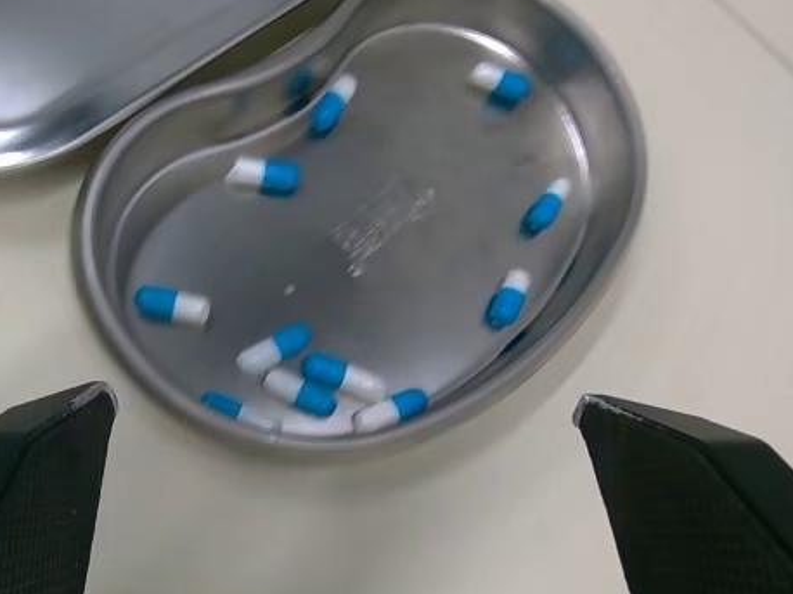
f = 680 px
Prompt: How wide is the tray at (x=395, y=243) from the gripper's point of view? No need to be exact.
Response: Around 4 in.

